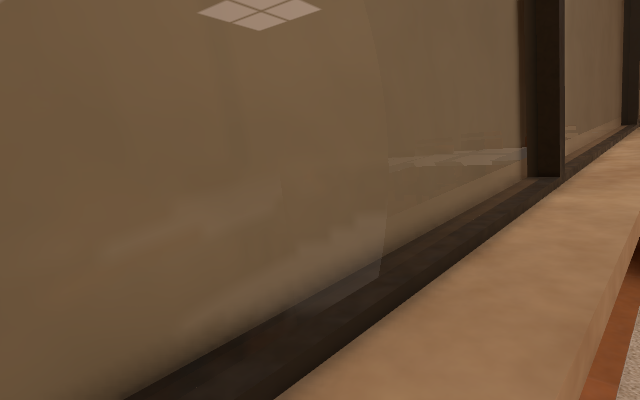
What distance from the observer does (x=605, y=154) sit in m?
1.819

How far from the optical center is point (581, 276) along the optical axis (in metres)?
0.605

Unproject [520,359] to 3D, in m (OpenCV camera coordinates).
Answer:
(0.227, 0.181, 0.425)

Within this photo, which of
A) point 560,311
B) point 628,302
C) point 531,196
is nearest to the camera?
point 560,311

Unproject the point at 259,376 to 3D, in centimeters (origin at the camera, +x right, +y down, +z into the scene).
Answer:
(-6.5, 19.0, 40.4)

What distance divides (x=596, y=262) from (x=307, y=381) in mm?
548

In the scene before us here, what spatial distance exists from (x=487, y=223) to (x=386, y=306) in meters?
0.416

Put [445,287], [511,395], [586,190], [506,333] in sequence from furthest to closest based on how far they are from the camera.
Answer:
1. [586,190]
2. [445,287]
3. [506,333]
4. [511,395]

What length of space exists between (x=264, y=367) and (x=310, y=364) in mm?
59

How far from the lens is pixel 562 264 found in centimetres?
65.8

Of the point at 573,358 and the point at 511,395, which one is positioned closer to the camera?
the point at 511,395

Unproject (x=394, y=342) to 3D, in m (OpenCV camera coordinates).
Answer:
(0.097, 0.185, 0.488)

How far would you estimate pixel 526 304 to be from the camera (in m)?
0.541

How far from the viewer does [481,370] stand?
1.362 ft

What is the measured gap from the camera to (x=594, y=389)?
1.483 m

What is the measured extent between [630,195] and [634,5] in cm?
269.4

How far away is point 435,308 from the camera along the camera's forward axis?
0.561 metres

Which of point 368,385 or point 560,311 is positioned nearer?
point 368,385

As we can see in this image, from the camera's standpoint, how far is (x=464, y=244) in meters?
0.744

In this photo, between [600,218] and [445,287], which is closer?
[445,287]

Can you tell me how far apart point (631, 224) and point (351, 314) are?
709 mm

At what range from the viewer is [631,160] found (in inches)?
62.01

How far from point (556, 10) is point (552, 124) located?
0.351 m
